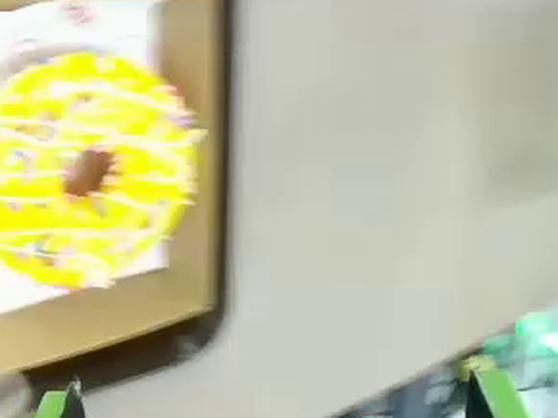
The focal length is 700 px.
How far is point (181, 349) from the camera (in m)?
0.322
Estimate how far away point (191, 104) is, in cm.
28.4
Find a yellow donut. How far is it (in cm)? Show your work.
Location: (83, 168)
Edges: (25, 274), (131, 62)
Apparent size = sqrt((131 - 25)^2 + (274 - 62)^2) = 237 px
Real size ≈ 9.1 cm
Depth = focal length * real size / apparent size = 700 * 9.1 / 237 = 26.9 cm
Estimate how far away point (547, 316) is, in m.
0.907
